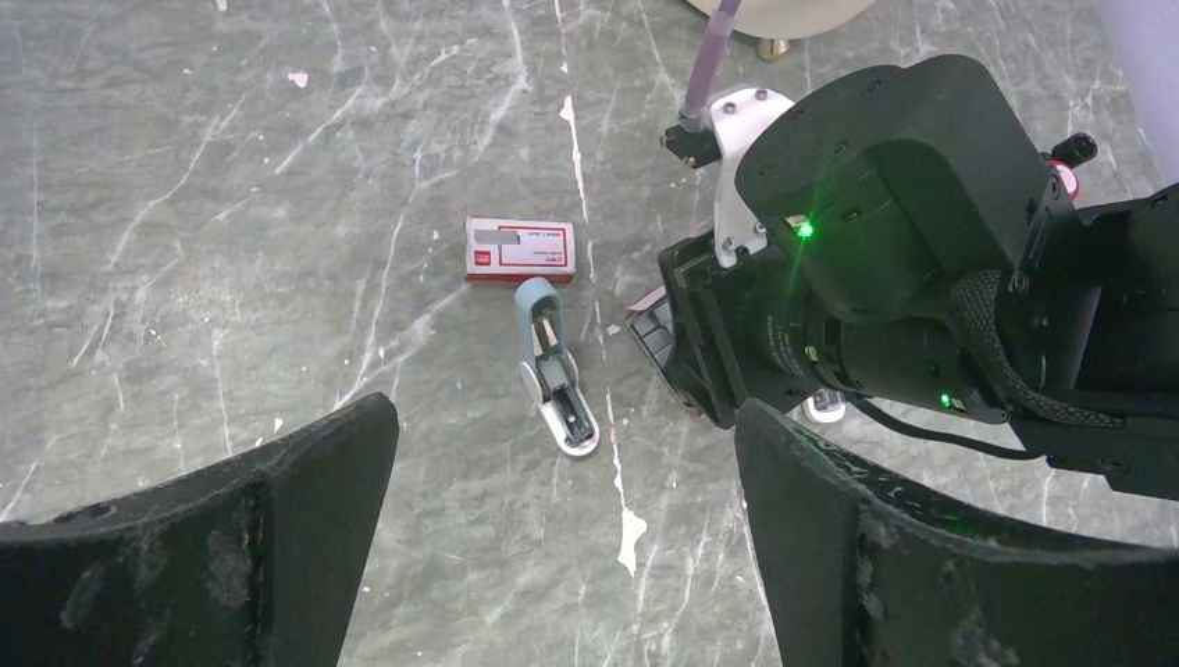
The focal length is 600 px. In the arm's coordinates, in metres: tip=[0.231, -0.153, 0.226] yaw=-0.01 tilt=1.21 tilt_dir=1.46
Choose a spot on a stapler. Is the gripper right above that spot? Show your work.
Stapler: pixel (555, 375)
Going straight down, the gripper lands at: (473, 476)
Offset right in the image ~ 0.042 m
Offset up in the image ~ 0.058 m
Image right, in the arm's axes = (cos(yaw), sin(yaw)) = (cos(-0.01), sin(-0.01)) = (1.000, -0.010)
Image up, in the arm's axes = (-sin(yaw), cos(yaw)) = (0.010, 1.000)
Move = offset right * image right + offset up * image up = 0.042 * (1.000, -0.010) + 0.058 * (0.010, 1.000) = (0.043, 0.058) m
New position = tip + move = (0.231, -0.153) + (0.043, 0.058) = (0.274, -0.095) m
Distance to move = sqrt(0.043**2 + 0.058**2) = 0.072 m
Lined up (within 0.02 m)? 0.072 >= 0.02, so no
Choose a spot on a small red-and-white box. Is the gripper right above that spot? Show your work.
Small red-and-white box: pixel (519, 250)
Going straight down, the gripper lands at: (473, 476)
Offset right in the image ~ 0.017 m
Offset up in the image ~ 0.137 m
Image right, in the arm's axes = (cos(yaw), sin(yaw)) = (cos(-0.01), sin(-0.01)) = (1.000, -0.010)
Image up, in the arm's axes = (-sin(yaw), cos(yaw)) = (0.010, 1.000)
Move = offset right * image right + offset up * image up = 0.017 * (1.000, -0.010) + 0.137 * (0.010, 1.000) = (0.018, 0.137) m
New position = tip + move = (0.231, -0.153) + (0.018, 0.137) = (0.249, -0.016) m
Distance to move = sqrt(0.018**2 + 0.137**2) = 0.138 m
Lined up (within 0.02 m)? 0.138 >= 0.02, so no
